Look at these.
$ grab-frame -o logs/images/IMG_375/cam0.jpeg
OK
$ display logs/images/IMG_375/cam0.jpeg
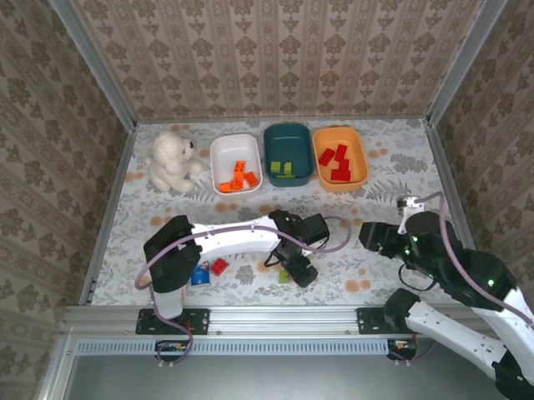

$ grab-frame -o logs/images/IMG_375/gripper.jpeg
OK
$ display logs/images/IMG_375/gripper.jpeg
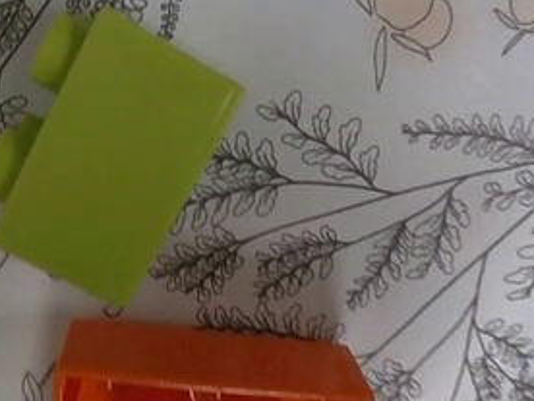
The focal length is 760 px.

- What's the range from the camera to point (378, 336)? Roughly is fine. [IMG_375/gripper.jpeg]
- Looks like 135 mm.
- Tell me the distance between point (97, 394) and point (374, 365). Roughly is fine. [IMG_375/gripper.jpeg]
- It's about 52 mm.
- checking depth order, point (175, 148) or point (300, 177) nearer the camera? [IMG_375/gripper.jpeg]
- Looks like point (175, 148).
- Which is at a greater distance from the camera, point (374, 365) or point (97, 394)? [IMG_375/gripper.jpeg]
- The more distant is point (374, 365).
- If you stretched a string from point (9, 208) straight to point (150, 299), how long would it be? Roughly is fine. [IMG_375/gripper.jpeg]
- ~42 mm
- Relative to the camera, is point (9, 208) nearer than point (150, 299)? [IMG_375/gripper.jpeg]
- yep
